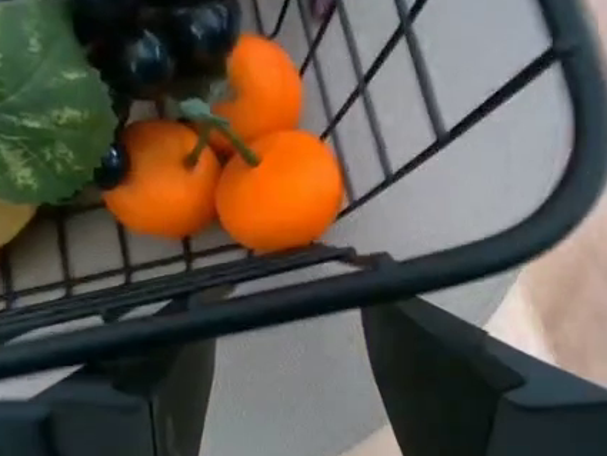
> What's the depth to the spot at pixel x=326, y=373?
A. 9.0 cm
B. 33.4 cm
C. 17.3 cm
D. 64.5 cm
C.
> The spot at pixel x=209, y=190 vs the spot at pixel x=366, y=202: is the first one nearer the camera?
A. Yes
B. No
A.
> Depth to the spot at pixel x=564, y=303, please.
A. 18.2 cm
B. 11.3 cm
A.
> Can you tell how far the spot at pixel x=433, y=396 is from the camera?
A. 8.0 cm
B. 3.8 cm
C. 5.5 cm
A.
